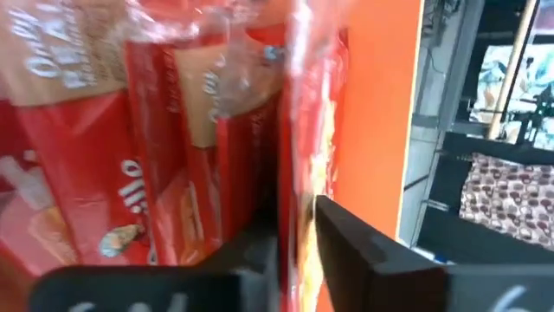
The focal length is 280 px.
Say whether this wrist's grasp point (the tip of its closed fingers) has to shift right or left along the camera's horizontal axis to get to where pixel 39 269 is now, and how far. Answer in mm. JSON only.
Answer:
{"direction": "left", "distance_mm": 95}

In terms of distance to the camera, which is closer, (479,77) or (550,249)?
(479,77)

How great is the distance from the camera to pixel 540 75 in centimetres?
219.4

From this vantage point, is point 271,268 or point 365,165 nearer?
point 271,268

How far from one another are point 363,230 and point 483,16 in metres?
2.722

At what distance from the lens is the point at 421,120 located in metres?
2.383

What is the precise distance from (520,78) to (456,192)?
234.7 centimetres

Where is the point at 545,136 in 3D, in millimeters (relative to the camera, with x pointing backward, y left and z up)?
(-2444, -2381, 185)

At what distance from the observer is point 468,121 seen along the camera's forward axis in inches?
86.66

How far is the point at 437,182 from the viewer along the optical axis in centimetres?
395.2

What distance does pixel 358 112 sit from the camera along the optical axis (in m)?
0.160

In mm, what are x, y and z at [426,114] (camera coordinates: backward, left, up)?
(-2537, -1373, 389)

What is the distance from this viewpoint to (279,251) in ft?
0.277

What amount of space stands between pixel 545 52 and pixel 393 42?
2.948 m

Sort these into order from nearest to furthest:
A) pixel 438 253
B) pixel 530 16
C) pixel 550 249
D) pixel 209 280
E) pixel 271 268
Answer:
pixel 209 280, pixel 271 268, pixel 530 16, pixel 550 249, pixel 438 253

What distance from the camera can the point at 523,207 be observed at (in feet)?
11.024

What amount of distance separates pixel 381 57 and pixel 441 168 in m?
4.390

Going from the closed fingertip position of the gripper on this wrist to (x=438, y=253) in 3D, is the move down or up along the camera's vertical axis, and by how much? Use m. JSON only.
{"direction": "down", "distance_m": 1.362}

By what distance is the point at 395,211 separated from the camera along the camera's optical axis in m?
0.173

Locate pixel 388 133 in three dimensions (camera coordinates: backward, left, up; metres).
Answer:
(-0.156, -0.063, 0.014)

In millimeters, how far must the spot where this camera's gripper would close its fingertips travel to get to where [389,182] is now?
83

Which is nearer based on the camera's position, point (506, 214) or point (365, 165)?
point (365, 165)

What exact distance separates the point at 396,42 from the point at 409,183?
3746mm

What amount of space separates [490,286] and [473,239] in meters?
4.738

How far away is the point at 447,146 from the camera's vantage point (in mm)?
3758

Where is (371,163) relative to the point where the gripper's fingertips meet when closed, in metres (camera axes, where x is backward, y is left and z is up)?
(-0.060, -0.048, 0.015)

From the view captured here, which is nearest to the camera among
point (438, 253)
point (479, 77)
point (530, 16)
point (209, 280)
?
point (209, 280)
